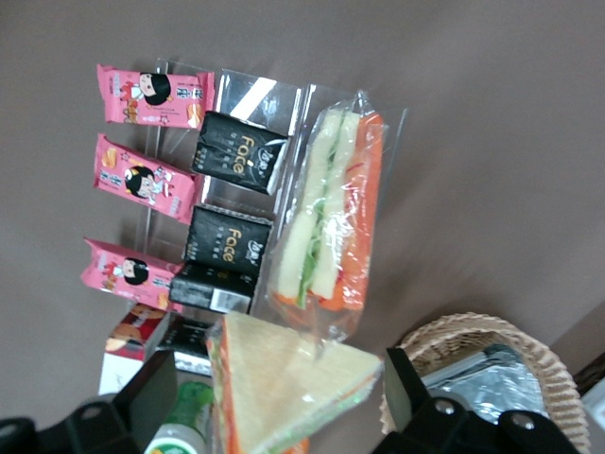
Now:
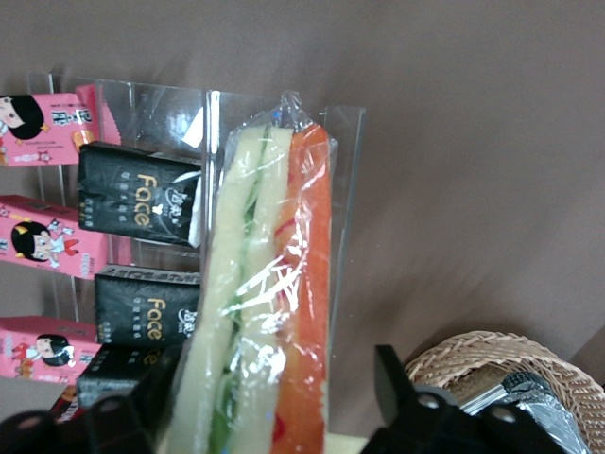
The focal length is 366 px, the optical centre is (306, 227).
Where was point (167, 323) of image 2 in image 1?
[239, 250]
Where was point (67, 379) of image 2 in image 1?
[139, 297]
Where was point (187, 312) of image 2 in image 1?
[255, 243]
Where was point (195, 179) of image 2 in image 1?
[280, 144]
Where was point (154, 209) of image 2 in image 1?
[248, 162]
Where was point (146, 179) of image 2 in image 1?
[247, 140]
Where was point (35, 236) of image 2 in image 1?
[143, 178]
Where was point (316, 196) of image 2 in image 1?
[373, 153]
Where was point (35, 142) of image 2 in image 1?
[160, 108]
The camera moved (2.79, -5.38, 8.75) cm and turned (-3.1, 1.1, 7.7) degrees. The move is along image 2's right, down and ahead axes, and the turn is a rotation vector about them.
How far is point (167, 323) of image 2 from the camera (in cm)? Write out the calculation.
Same point in image 1: (239, 250)
Lens distortion: small
With the camera's turn undone = (239, 250) rotated by (3.1, -1.1, -7.7) degrees = (234, 240)
Shift in y = 240 - 323 = -83 px
Pixels from centre = 240 - 227 = 13 px
Depth = (focal length * move down - pixels from centre * move ahead) / shift = (366 * (-5.38) - 13 * 8.75) / (-83) = (-1969.08 - 113.75) / (-83) = -2082.83 / (-83) = 25.1 cm
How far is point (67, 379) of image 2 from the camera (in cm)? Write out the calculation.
Same point in image 1: (139, 297)
Lens distortion: small
With the camera's turn undone = (139, 297) rotated by (3.1, -1.1, -7.7) degrees = (142, 299)
Shift in y = 299 - 379 = -80 px
Pixels from centre = 299 - 227 = 72 px
Depth = (focal length * move down - pixels from centre * move ahead) / shift = (366 * (-5.38) - 72 * 8.75) / (-80) = (-1969.08 - 630) / (-80) = -2599.08 / (-80) = 32.5 cm
